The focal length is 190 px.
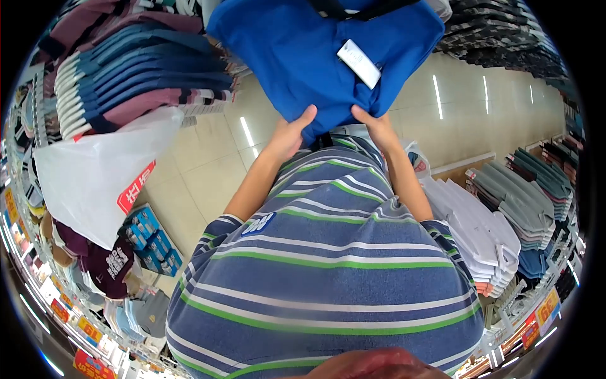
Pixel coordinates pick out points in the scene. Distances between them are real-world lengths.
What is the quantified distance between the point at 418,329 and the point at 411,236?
0.375ft

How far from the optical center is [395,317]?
0.454 feet

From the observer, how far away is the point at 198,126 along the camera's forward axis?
4.323 feet

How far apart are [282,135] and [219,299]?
289 millimetres

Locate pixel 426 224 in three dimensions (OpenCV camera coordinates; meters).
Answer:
(0.263, 0.061, 0.320)

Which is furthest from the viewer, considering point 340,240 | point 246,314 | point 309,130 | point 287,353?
point 309,130

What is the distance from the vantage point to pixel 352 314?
148mm

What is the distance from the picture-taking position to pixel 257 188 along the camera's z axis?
38.7 cm

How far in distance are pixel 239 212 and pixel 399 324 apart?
344 millimetres

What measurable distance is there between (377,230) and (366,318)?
108mm

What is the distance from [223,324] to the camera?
0.497 ft

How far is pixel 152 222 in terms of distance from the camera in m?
1.646

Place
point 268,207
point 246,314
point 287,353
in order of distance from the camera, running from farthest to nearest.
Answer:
1. point 268,207
2. point 246,314
3. point 287,353

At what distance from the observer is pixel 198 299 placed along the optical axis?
17.6cm

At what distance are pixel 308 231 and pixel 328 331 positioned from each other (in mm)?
120

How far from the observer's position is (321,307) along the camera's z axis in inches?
6.15

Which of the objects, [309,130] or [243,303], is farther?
[309,130]

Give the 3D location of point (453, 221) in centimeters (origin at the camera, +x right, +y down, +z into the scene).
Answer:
(66.9, 11.6, 61.0)

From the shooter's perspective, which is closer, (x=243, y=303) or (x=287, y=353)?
(x=287, y=353)

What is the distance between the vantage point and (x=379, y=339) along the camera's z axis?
4.87 inches

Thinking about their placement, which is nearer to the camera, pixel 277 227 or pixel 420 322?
pixel 420 322

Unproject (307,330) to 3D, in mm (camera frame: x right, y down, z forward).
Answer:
(11, 120, 140)

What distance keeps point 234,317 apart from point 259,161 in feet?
0.941
